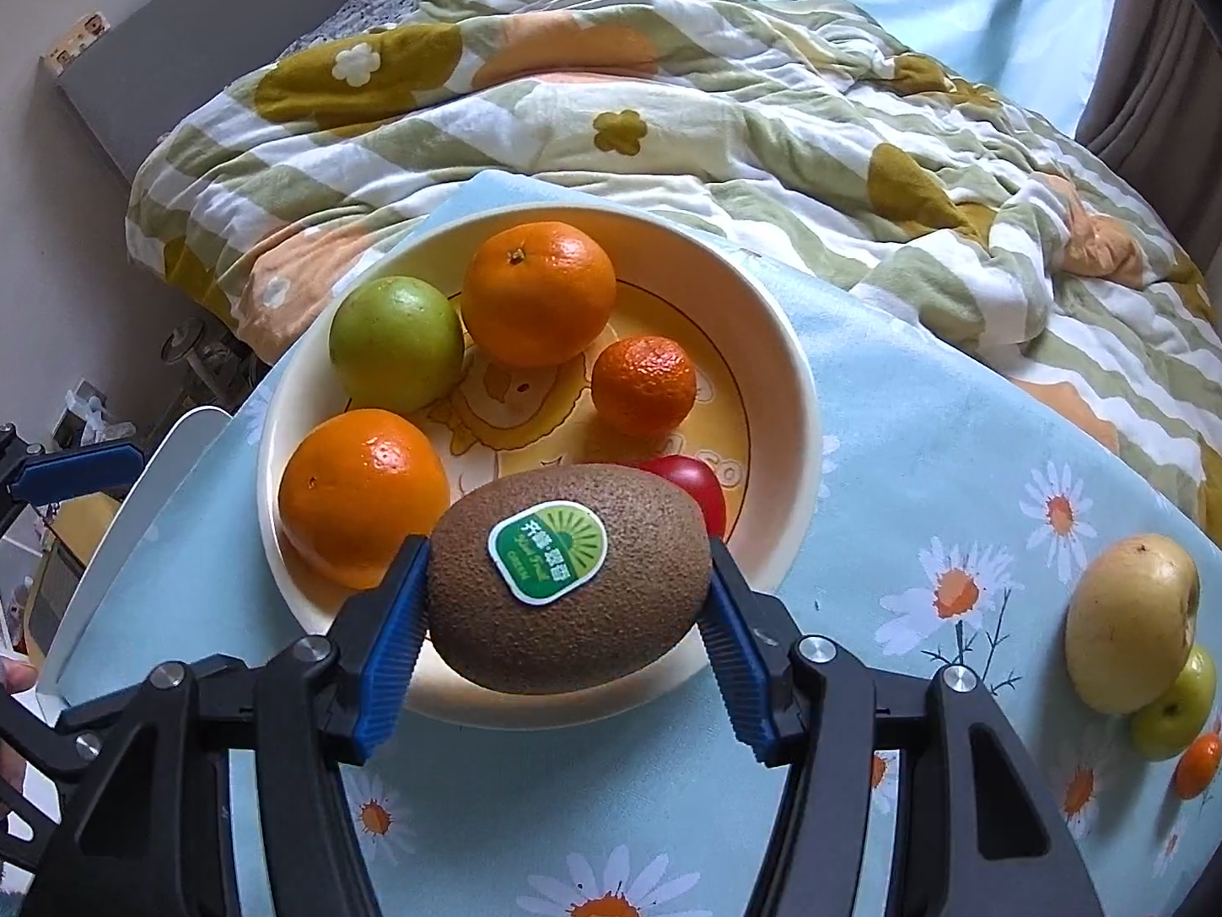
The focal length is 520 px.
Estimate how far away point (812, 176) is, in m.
0.490
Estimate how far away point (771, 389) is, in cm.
16.8
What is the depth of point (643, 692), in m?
0.120
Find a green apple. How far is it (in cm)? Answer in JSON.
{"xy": [396, 337], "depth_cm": 17.4}
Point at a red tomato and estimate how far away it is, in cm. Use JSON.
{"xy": [682, 466], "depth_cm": 15.2}
